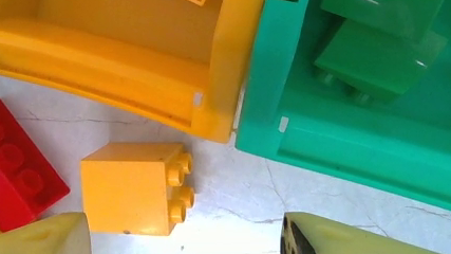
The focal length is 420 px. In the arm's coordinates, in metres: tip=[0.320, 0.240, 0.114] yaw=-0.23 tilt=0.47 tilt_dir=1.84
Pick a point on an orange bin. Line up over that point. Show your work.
Orange bin: at (99, 72)
Where the gripper would land: (235, 144)
Offset right in the picture ≈ -0.046 m
Offset up in the picture ≈ 0.034 m
Picture right, in the arm's axes = (cos(yaw), sin(yaw)) = (cos(-0.23), sin(-0.23)) = (0.974, -0.228)
Picture up, in the arm's axes = (-sin(yaw), cos(yaw)) = (0.228, 0.974)
Move = offset right × picture right + offset up × picture up = -0.046 × (0.974, -0.228) + 0.034 × (0.228, 0.974) = (-0.037, 0.044) m
Goal = tip + move = (0.320, 0.240) + (-0.037, 0.044) = (0.283, 0.284) m
Length of the move = √((-0.037)² + 0.044²) = 0.057 m
Lined up before moving (within 0.02 m)? 0.057 ≥ 0.02, so no
